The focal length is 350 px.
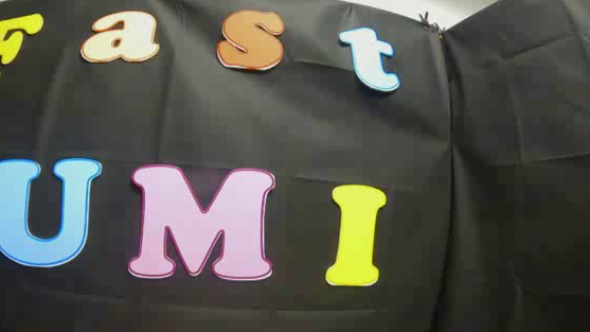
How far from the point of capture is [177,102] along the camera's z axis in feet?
2.93

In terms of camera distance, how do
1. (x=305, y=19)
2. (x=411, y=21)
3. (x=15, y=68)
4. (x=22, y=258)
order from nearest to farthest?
1. (x=22, y=258)
2. (x=15, y=68)
3. (x=305, y=19)
4. (x=411, y=21)

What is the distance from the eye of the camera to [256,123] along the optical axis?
93.8 centimetres

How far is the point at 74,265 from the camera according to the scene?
716mm

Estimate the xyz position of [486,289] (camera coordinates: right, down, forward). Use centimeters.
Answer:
(59.3, 38.0, 86.9)

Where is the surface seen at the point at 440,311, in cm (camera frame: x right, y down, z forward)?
(49.8, 51.0, 97.8)

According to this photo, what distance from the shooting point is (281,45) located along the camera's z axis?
1.04 metres

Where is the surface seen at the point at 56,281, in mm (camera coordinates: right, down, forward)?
(-609, 322, 693)

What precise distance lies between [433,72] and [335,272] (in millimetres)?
882

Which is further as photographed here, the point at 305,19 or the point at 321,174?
the point at 305,19

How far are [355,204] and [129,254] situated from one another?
0.62m

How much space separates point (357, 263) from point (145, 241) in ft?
1.88

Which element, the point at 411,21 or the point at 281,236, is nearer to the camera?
the point at 281,236

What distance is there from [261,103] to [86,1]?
751 millimetres

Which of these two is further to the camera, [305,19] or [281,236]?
[305,19]

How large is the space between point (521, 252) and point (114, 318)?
112.4 centimetres

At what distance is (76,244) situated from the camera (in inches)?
28.81

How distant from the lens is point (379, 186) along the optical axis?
3.285 ft

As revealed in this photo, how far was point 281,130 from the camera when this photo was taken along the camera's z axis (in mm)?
954

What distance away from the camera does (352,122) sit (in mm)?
1030

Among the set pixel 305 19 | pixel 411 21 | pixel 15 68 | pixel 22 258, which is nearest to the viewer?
pixel 22 258

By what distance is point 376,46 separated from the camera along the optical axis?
3.732ft

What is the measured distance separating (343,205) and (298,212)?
135 millimetres
